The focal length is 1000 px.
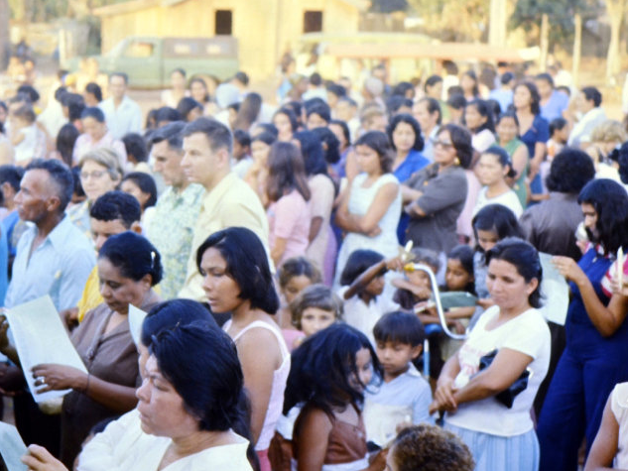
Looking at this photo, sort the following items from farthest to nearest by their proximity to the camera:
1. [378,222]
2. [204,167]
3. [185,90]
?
[185,90] → [378,222] → [204,167]

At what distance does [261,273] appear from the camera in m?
3.46

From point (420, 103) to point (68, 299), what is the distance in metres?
5.21

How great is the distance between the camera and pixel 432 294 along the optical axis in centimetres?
561

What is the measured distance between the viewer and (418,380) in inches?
177

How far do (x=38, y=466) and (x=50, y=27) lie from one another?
46.1m

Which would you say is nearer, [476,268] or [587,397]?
[587,397]

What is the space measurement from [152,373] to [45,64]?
3736cm

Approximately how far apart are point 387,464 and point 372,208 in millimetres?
3643

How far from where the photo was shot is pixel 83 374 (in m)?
3.63

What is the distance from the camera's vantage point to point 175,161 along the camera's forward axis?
562 cm

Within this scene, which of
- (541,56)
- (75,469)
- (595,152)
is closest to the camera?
(75,469)

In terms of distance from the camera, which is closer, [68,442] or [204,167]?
[68,442]

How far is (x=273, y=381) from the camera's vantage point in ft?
11.0

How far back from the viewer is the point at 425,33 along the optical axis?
35812 mm

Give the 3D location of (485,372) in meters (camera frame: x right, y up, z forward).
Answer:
(0.68, -0.54, 3.98)

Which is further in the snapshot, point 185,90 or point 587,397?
point 185,90

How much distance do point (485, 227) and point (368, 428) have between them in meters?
1.41

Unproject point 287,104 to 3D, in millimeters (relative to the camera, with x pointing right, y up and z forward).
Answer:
(-259, 1266, 9709)

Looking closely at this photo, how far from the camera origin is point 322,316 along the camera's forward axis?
4.87m

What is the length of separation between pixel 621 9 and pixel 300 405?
46.4 ft

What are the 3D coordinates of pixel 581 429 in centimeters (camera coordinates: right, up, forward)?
(122, -88, 461)

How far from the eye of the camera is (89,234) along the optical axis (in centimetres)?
606
